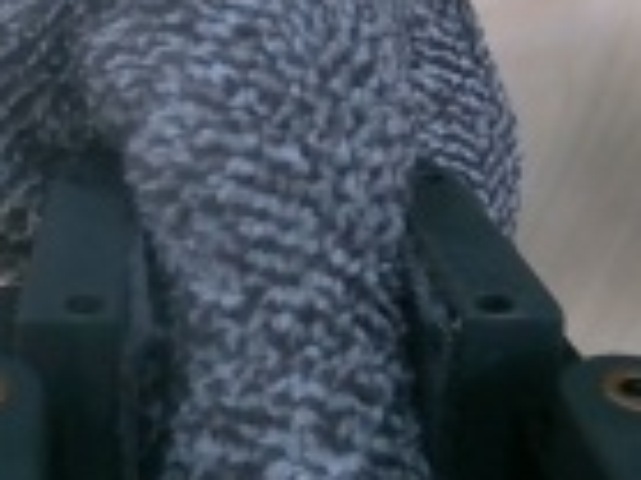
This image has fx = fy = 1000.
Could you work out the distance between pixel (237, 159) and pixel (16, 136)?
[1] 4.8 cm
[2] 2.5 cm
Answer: 2
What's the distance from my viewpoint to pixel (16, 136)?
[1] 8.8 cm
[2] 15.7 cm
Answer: 1
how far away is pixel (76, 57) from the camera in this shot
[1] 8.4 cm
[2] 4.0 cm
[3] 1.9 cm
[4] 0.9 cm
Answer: 1
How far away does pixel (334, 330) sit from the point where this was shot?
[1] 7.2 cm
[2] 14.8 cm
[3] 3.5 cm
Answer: 1
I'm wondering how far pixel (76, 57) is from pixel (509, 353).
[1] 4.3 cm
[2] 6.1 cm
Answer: 1
